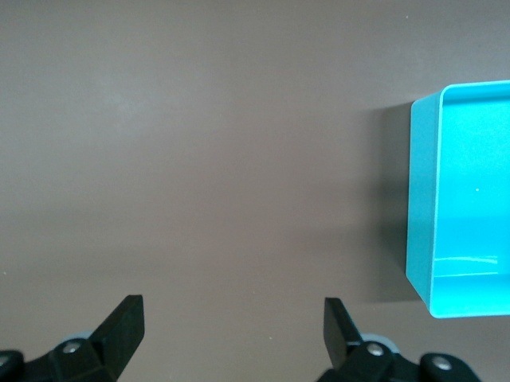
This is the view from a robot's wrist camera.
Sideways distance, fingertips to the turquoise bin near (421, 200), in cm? 26 right
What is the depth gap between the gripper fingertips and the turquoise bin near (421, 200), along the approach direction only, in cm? 29
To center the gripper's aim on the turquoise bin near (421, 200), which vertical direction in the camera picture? up
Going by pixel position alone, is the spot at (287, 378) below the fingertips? yes
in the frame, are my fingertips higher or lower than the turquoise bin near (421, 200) lower
